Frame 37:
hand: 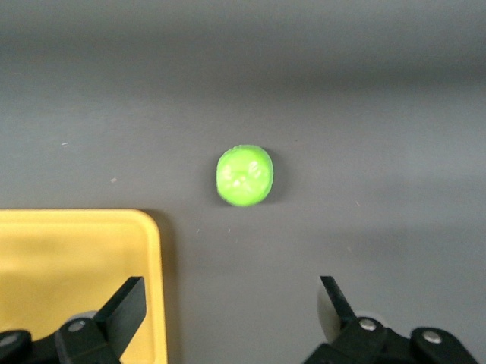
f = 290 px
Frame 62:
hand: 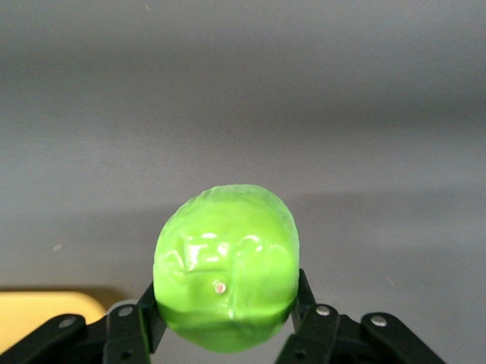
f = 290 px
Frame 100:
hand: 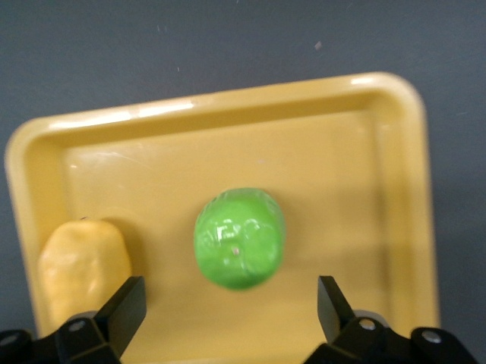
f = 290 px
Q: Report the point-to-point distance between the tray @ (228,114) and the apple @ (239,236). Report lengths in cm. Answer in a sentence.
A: The Euclidean distance from the tray @ (228,114) to the apple @ (239,236) measures 10.4 centimeters.
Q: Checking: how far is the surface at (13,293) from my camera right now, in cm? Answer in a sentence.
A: The depth of the surface at (13,293) is 27.3 centimeters.
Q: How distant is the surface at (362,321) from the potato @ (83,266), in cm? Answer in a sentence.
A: The surface at (362,321) lies at a distance from the potato @ (83,266) of about 18.6 centimeters.
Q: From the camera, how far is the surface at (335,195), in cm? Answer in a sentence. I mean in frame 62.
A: Along the camera's viewing axis, the surface at (335,195) is 28.1 centimeters out.
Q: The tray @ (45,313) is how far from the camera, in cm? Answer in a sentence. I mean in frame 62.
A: The depth of the tray @ (45,313) is 29.2 centimeters.
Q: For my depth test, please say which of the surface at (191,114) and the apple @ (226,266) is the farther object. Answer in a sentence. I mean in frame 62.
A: Comparing the surface at (191,114) with the apple @ (226,266), the object at greater depth is the surface at (191,114).
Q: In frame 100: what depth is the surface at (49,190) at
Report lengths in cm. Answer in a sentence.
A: In camera coordinates, the surface at (49,190) has a depth of 24.9 centimeters.
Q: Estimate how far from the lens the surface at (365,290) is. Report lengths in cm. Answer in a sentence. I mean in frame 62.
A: The depth of the surface at (365,290) is 28.6 centimeters.
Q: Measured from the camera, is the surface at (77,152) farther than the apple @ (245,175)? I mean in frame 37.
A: yes
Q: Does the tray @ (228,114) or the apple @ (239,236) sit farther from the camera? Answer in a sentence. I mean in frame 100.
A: Checking the tray @ (228,114) against the apple @ (239,236), the farther from the camera turns out to be the tray.
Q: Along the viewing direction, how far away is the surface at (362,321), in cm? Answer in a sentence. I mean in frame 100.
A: The surface at (362,321) appears at a camera distance of 10.7 centimeters.
